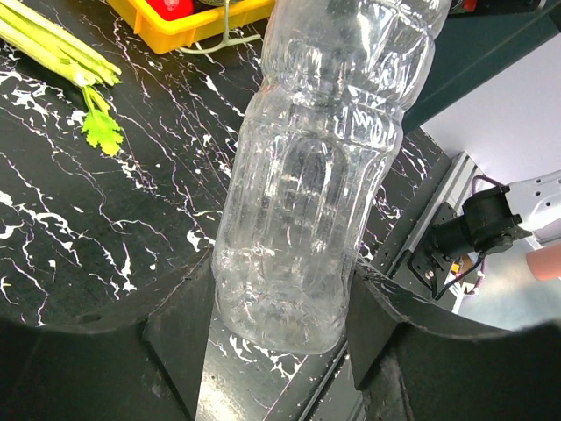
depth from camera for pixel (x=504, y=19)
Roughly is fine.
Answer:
About 42 centimetres
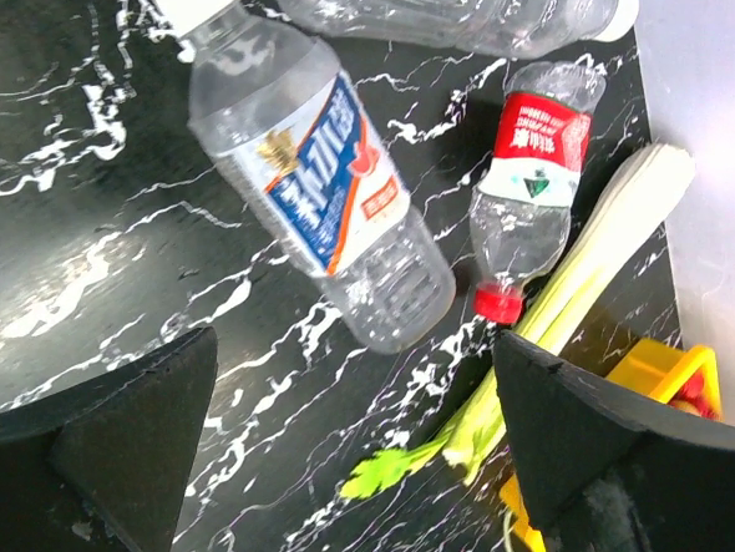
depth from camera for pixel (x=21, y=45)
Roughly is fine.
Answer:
About 19 centimetres
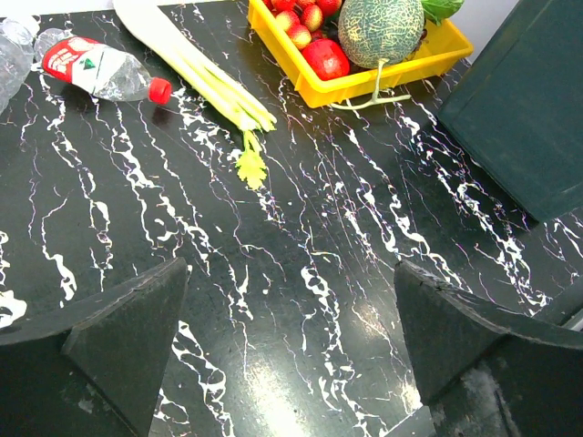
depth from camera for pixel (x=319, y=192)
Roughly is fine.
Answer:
About 50 centimetres
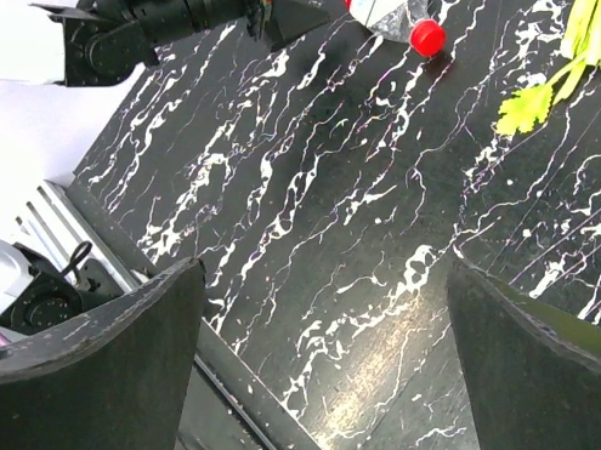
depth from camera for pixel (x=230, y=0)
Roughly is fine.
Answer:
About 46 centimetres
